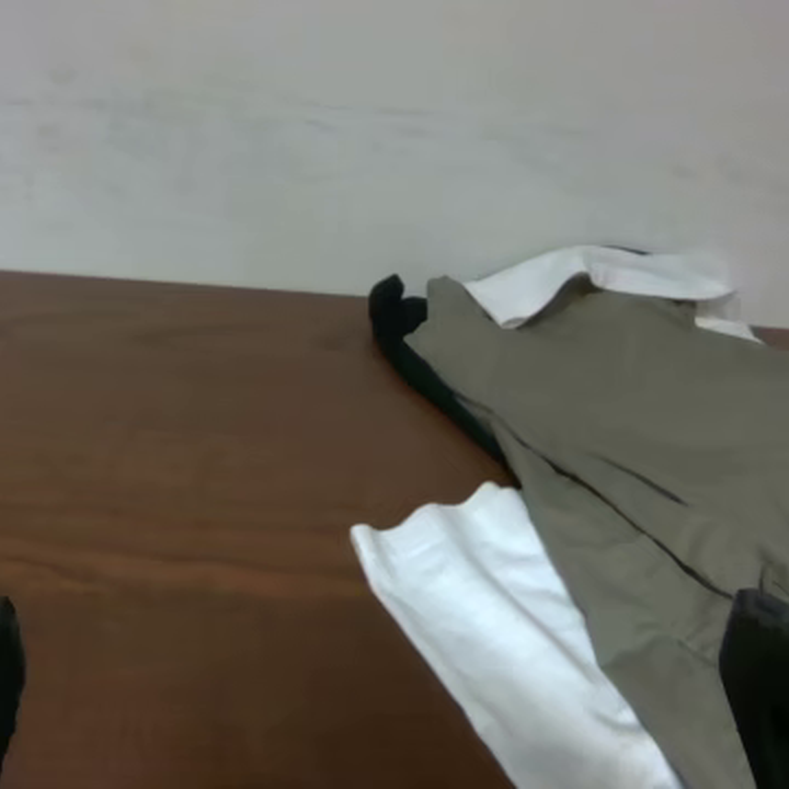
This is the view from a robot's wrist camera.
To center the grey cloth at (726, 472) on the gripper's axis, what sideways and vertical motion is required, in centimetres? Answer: Go 20 centimetres to the right and 14 centimetres down.
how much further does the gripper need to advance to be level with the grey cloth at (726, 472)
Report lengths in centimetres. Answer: Around 27 centimetres forward.
